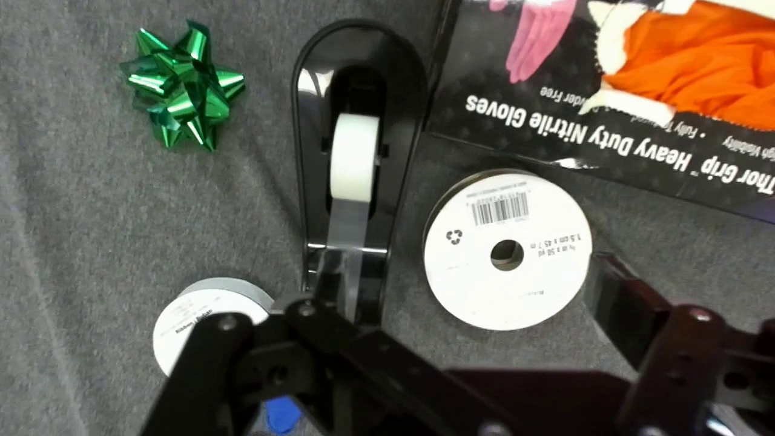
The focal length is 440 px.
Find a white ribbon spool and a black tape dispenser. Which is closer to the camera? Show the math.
White ribbon spool: at (465, 285), depth ≈ 27.3 cm
Black tape dispenser: at (396, 152), depth ≈ 21.4 cm
Compare the depths: 21.4 < 27.3
Answer: black tape dispenser
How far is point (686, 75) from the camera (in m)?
0.197
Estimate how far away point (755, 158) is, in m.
0.211
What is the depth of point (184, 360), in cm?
9.4
